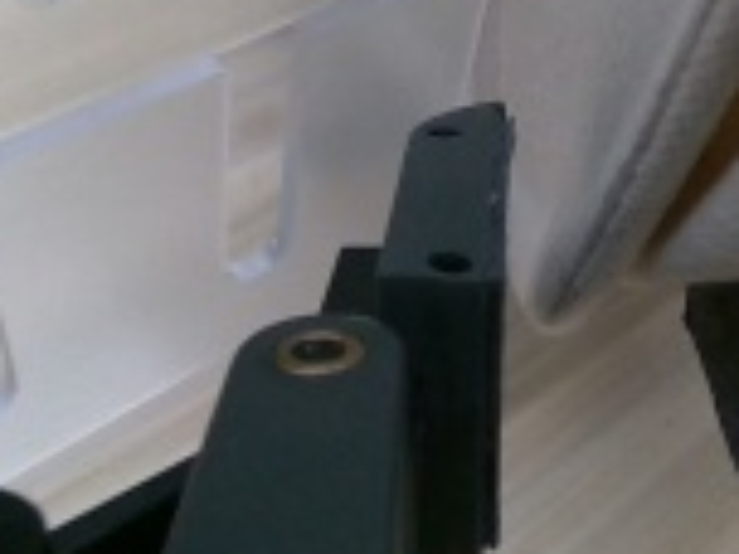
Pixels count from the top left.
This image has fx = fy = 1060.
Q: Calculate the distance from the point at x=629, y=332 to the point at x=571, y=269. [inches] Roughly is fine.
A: About 4 in.
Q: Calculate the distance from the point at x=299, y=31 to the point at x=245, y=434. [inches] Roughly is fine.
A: About 3 in.
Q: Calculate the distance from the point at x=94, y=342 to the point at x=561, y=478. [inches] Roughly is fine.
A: About 3 in.
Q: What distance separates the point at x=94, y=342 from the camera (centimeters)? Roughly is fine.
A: It's roughly 15 cm from the lens.
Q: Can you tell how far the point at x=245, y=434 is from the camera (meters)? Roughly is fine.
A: The point at x=245, y=434 sits about 0.07 m away.
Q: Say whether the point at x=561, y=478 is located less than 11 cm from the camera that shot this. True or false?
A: False.
